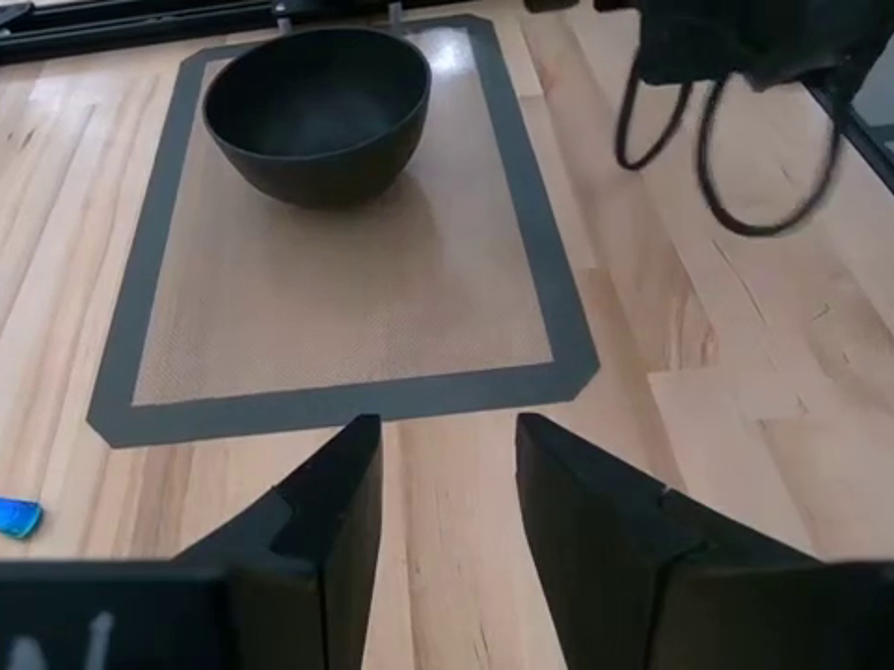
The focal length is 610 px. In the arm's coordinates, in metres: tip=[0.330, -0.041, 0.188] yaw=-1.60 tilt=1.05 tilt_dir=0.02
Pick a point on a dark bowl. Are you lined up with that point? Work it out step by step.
Dark bowl: at (315, 103)
Going straight down, the gripper lands: below the picture
Gap right in the picture ≈ -0.085 m
Gap up in the picture ≈ 0.373 m
Picture right, in the arm's axes = (cos(yaw), sin(yaw)) = (cos(-1.60), sin(-1.60)) = (-0.029, -1.000)
Picture up, in the arm's axes = (-sin(yaw), cos(yaw)) = (1.000, -0.029)
Move = gap right * picture right + gap up * picture up = -0.085 * (-0.029, -1.000) + 0.373 * (1.000, -0.029) = (0.375, 0.074) m
New position = tip + move = (0.330, -0.041) + (0.375, 0.074) = (0.705, 0.033) m
Distance to move = sqrt(0.375^2 + 0.074^2) = 0.382 m
Lined up (within 0.02 m)? 0.382 >= 0.02, so no
